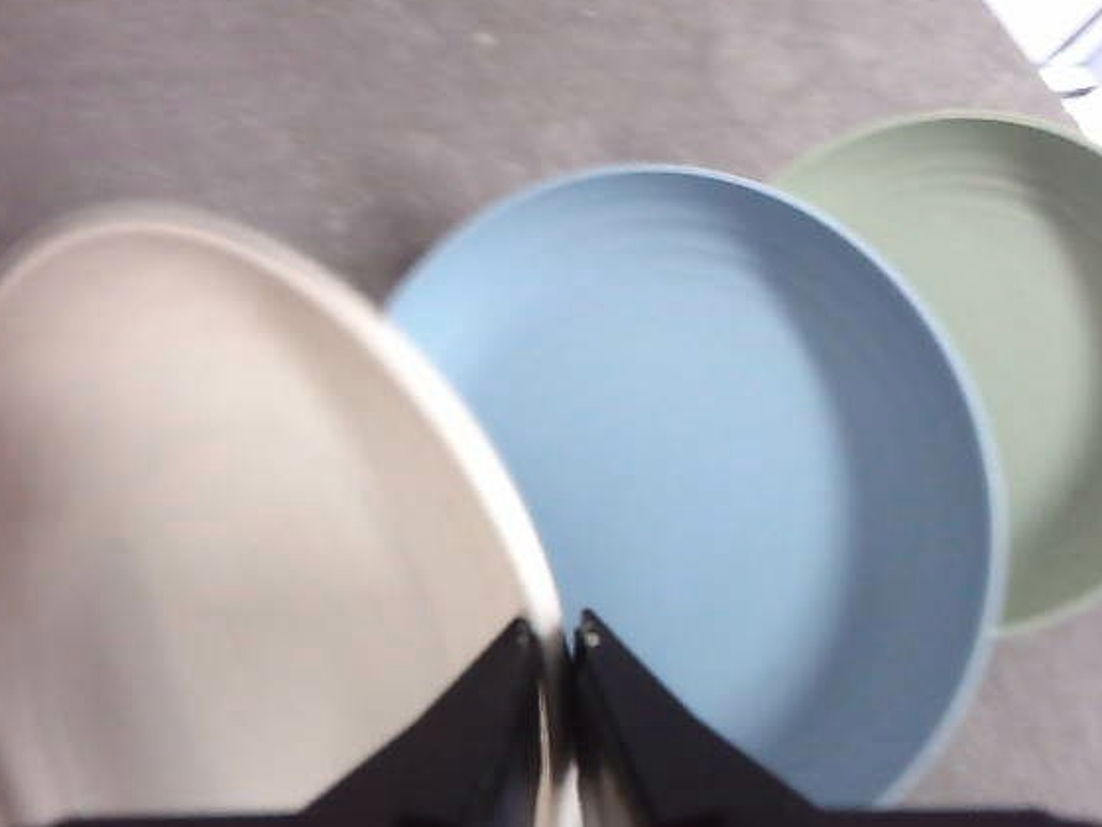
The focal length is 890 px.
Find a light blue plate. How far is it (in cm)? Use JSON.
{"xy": [727, 410], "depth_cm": 25.3}
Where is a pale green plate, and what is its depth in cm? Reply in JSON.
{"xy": [1034, 243], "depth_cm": 32.4}
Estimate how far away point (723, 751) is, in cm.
9.0
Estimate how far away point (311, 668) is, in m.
0.169
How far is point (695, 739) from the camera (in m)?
0.092
